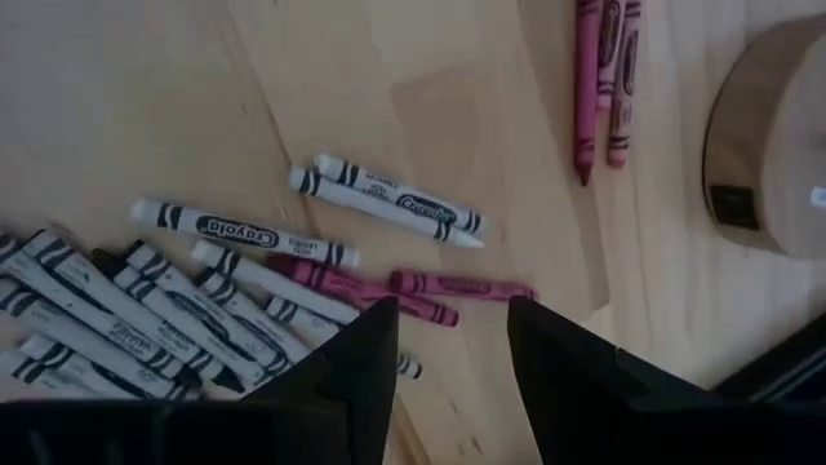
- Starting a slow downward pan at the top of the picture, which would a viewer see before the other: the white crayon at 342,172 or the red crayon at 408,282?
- the white crayon
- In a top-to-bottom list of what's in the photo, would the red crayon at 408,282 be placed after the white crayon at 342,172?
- yes
